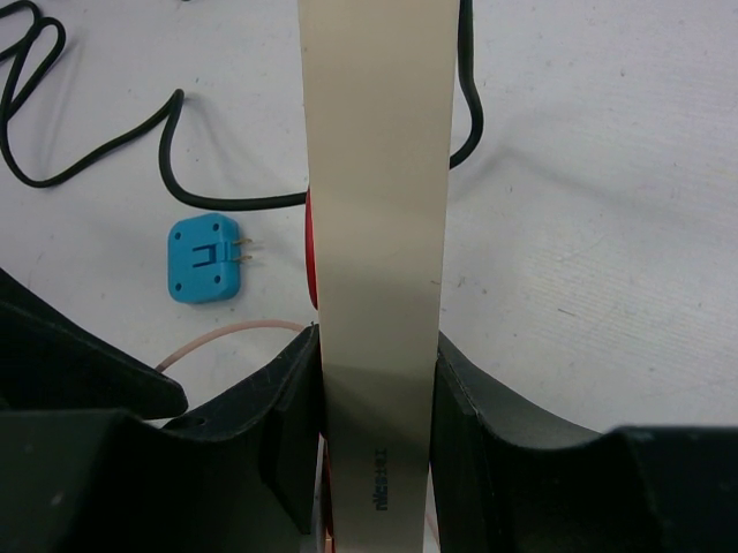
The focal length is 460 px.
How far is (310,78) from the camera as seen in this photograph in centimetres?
8.0

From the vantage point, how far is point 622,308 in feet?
0.818

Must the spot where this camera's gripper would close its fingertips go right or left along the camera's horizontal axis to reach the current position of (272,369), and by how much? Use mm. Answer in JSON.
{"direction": "left", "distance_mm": 23}

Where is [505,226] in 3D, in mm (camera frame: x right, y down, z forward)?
(78, -35, 278)

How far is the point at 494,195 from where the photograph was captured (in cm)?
28.3

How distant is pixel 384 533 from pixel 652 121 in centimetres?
26.1

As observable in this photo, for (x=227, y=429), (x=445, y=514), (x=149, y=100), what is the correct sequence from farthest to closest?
(x=149, y=100) > (x=445, y=514) > (x=227, y=429)

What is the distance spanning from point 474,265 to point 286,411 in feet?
0.703

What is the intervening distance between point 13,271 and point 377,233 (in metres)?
0.486

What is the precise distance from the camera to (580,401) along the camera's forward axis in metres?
0.250

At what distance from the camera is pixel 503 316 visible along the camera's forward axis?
27.0 centimetres

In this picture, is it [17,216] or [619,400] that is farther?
[17,216]

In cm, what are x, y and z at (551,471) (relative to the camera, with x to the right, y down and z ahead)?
(1.8, 1.9, 4.6)

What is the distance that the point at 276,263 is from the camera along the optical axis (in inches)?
12.98

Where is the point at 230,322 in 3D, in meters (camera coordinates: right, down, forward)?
(-0.110, 0.028, 0.336)

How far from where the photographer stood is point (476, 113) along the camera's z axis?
286mm

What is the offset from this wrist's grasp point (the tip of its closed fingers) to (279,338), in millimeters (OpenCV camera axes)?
(-68, 20, 171)

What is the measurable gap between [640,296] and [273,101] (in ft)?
0.952

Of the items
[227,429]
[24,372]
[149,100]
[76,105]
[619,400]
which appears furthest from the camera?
[76,105]

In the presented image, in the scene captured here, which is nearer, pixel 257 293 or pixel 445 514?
pixel 445 514

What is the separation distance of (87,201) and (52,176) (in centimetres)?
5.9

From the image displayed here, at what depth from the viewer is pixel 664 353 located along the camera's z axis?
239 mm

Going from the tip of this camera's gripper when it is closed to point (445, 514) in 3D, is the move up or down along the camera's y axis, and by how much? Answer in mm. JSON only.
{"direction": "down", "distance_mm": 34}

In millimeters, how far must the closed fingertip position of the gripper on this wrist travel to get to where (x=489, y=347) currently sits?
140

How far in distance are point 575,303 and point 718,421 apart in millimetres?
241

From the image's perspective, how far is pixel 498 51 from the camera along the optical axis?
0.972 ft

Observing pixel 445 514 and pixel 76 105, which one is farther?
pixel 76 105
